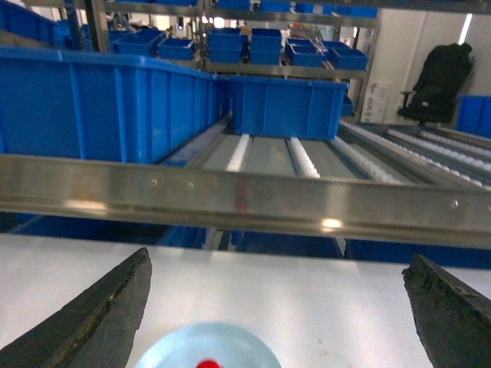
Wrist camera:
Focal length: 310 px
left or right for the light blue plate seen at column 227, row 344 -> left
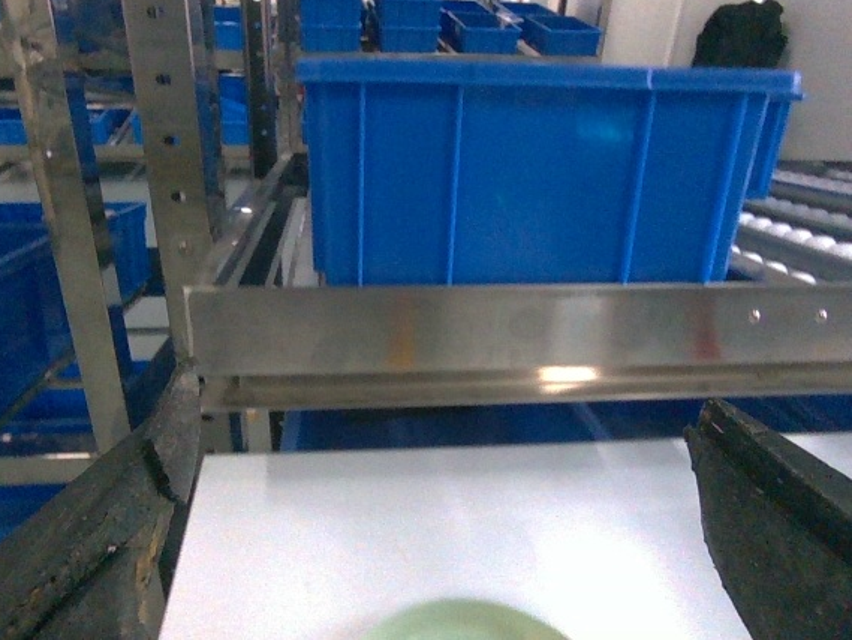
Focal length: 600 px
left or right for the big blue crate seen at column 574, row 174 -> right
